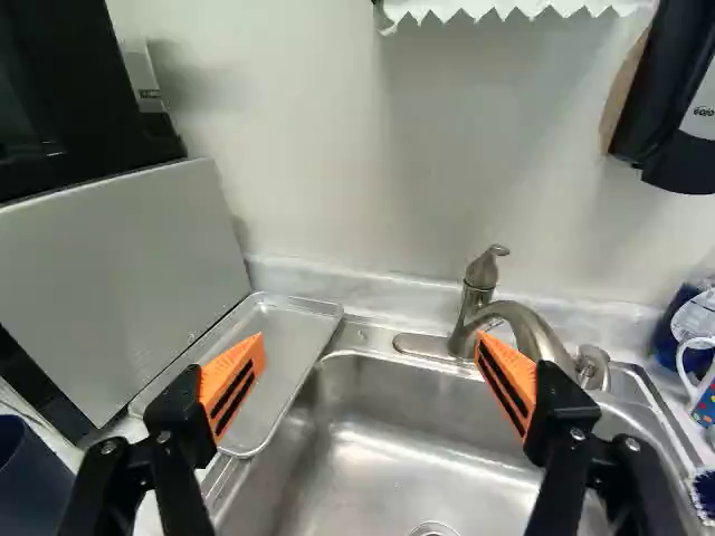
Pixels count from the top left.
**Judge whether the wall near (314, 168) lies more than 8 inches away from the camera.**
yep

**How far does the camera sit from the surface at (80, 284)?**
31.4 centimeters

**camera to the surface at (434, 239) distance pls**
51.4 centimeters

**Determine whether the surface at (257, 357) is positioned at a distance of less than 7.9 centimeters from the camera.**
nope

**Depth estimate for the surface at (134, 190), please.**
35.8 centimeters

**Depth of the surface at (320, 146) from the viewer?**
48.1 centimeters

